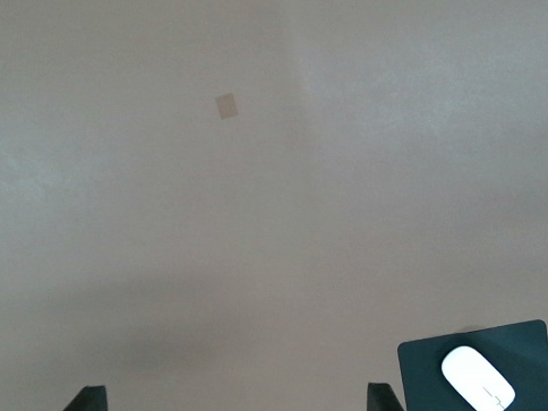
Input: For this image, determine the depth of the mouse at (479,380).
Output: 58.2 cm
Input: 46 cm: is the spot at (347,274) farther than that from the camera?
Output: yes
Input: Camera distance of the spot at (181,276)?
Output: 59.5 cm
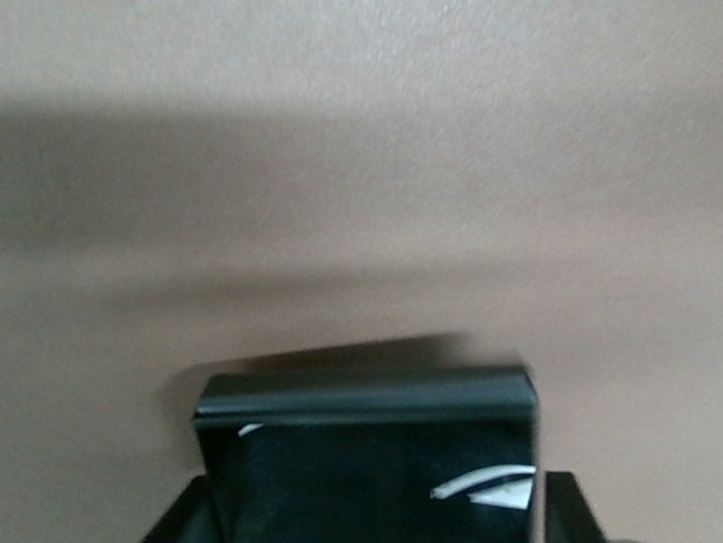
Input: For this image, determine the depth of the spot at (242,339).
Output: 16.1 cm
Input: 33 cm: is the small squarish black phone at (366,509) farther than that from the camera?
Output: no
Input: Camera distance of the spot at (425,289)?
Output: 16.9 cm
